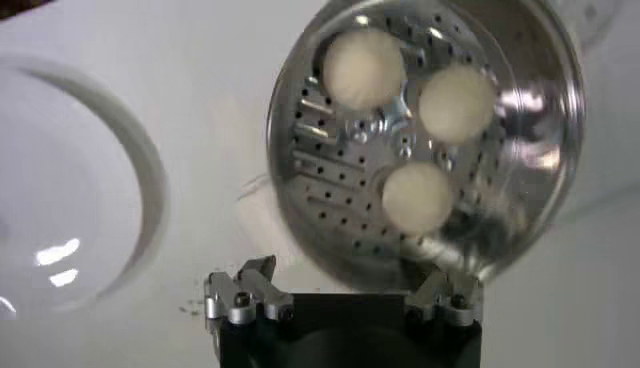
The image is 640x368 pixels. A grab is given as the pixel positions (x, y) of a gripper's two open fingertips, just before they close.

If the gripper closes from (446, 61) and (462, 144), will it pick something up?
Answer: Yes

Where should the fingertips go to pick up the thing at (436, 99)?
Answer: [[449, 148], [453, 59]]

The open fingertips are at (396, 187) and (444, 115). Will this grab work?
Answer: No

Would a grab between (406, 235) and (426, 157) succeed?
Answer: Yes

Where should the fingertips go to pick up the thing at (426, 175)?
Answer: [[391, 231], [436, 159]]

